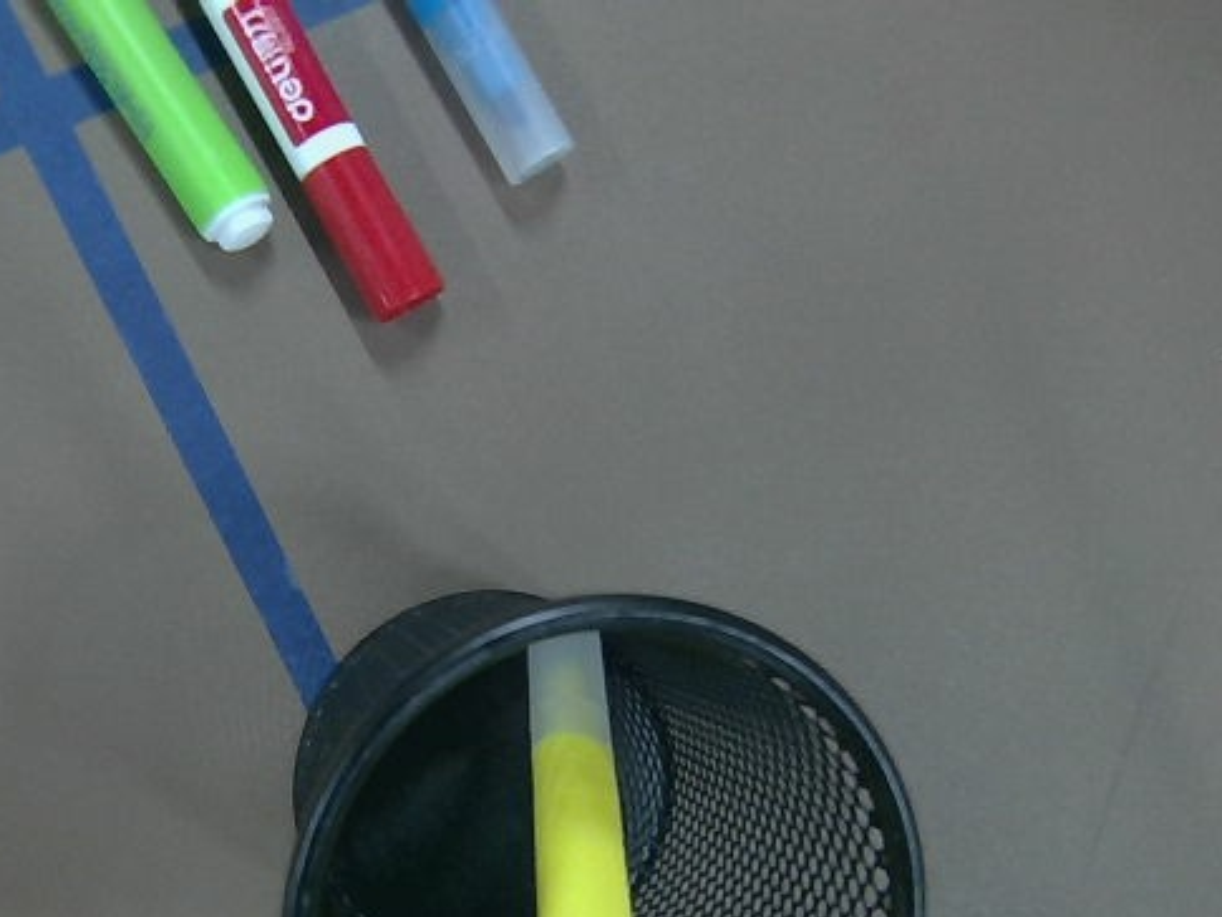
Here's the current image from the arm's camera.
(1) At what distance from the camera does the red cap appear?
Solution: Around 22.7 cm.
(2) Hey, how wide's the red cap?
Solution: Around 1.4 cm.
